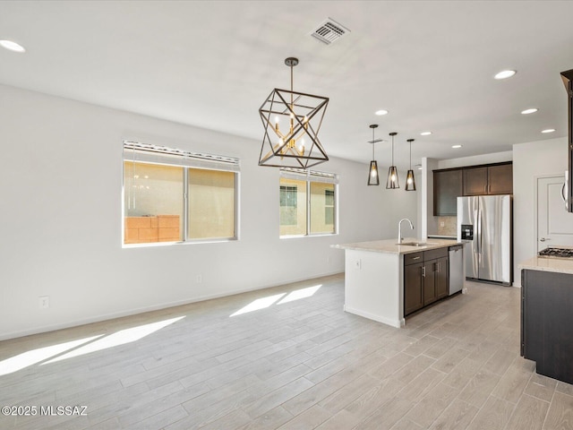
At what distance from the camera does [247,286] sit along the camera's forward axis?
201 inches

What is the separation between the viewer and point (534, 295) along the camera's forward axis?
2.53 metres

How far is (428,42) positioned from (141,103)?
3.13m

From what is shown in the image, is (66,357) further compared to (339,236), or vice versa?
(339,236)

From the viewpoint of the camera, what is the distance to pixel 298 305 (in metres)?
4.38

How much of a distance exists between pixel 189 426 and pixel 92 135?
341cm

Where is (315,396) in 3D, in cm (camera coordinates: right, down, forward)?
(21, 134, 217)

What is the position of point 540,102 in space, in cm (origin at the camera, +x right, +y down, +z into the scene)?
(299, -132, 347)

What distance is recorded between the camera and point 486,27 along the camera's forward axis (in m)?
2.09

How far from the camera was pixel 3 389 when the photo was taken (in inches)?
89.3

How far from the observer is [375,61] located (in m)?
2.53

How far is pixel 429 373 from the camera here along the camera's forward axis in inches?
98.3

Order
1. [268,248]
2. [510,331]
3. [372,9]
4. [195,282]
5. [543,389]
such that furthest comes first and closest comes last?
[268,248]
[195,282]
[510,331]
[543,389]
[372,9]

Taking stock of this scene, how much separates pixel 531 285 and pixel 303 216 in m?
4.17

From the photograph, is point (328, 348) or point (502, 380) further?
point (328, 348)

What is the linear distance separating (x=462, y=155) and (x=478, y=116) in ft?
9.54

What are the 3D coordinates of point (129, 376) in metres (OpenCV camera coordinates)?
(-1.31, 1.34, 2.45)

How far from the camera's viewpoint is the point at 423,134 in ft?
16.0

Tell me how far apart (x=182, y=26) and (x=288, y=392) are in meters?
2.78

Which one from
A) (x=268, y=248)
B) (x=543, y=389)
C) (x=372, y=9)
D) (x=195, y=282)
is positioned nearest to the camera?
(x=372, y=9)

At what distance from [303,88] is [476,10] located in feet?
5.10

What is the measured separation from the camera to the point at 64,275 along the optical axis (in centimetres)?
344

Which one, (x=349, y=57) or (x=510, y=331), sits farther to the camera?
(x=510, y=331)
